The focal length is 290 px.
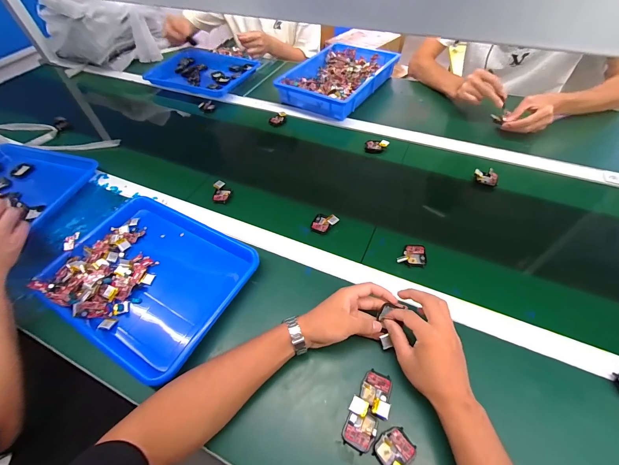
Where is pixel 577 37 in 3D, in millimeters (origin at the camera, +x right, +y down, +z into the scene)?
(186, -135, 200)

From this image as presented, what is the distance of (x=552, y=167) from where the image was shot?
0.651 metres

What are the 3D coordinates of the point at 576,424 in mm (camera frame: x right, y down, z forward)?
(345, 248, 373)

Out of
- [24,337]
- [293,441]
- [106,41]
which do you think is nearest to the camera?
[293,441]

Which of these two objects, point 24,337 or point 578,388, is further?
point 24,337

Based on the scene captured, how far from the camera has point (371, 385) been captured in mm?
395

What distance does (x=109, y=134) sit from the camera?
4.019 feet

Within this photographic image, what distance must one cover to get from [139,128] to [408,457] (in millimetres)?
1326

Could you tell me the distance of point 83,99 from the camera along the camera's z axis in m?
1.209

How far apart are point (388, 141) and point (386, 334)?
48.5cm

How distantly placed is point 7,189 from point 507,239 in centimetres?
147.0

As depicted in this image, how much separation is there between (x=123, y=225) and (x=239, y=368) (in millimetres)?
386

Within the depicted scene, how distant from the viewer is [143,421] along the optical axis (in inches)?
12.85

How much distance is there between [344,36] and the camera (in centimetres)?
225.6

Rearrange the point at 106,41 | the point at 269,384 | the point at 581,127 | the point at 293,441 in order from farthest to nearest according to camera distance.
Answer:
1. the point at 106,41
2. the point at 581,127
3. the point at 269,384
4. the point at 293,441

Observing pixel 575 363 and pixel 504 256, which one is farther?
pixel 504 256

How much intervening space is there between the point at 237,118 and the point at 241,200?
1.176 feet

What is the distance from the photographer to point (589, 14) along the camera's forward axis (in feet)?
0.626

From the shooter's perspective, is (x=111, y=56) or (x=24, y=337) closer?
(x=24, y=337)

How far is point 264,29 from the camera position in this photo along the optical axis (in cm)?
103.8

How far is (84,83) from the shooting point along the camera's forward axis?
1081mm

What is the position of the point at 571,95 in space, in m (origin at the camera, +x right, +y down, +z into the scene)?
(0.628, -0.327, 0.691)

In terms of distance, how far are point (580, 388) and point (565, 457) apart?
8.8 centimetres
